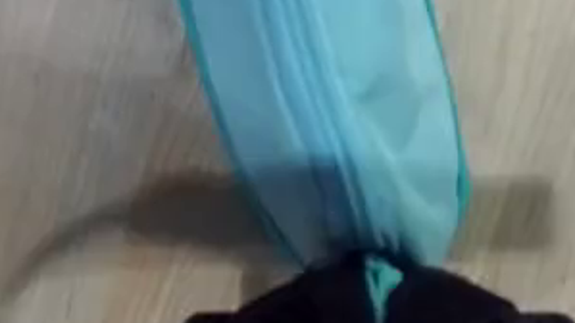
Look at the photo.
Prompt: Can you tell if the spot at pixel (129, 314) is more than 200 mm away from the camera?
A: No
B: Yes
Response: B

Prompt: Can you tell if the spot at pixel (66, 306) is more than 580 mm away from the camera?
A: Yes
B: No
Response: B

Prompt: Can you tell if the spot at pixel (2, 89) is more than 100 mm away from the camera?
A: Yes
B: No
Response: A

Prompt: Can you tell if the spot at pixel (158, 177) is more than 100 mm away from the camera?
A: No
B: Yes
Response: B

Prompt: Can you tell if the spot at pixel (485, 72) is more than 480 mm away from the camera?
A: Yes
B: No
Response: B

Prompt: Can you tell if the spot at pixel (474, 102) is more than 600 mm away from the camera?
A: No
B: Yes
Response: A

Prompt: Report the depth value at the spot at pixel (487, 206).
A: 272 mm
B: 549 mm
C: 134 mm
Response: A

